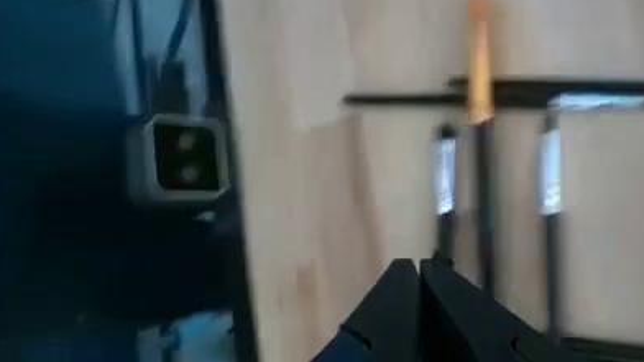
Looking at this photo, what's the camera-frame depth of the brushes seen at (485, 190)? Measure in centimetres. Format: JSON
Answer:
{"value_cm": 20.6}
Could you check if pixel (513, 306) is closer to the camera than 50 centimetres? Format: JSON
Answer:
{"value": true}
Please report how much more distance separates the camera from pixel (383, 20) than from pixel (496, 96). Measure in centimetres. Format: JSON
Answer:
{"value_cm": 4.4}
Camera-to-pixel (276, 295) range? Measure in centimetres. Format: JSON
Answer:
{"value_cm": 29.3}
